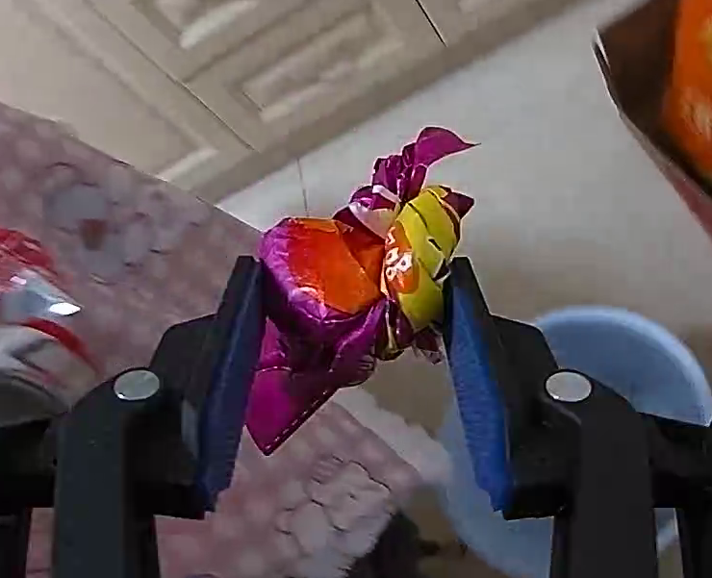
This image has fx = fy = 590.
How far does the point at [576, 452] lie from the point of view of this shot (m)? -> About 0.075 m.
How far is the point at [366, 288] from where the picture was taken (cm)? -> Maybe 11.5 cm.
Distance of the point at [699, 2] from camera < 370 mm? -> no
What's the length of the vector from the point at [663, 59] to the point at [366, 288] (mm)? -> 786 mm or so.
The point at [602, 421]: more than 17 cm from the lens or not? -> no
